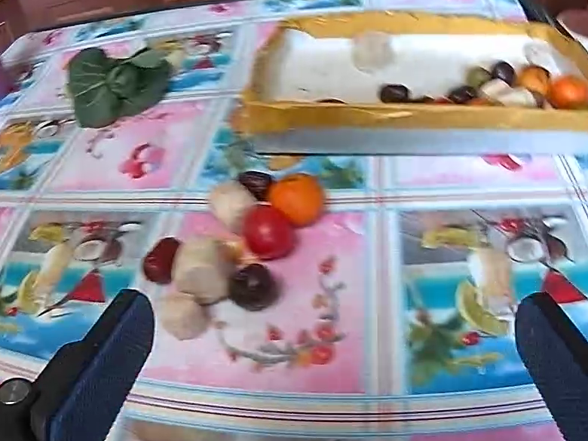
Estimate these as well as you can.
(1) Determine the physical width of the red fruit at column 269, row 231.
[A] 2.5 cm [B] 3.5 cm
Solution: B
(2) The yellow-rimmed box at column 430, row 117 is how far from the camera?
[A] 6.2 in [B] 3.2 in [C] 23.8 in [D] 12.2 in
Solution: D
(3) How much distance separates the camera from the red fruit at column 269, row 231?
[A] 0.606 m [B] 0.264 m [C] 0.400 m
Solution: B
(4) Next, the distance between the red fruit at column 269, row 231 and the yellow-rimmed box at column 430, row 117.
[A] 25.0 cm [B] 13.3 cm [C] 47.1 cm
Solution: B
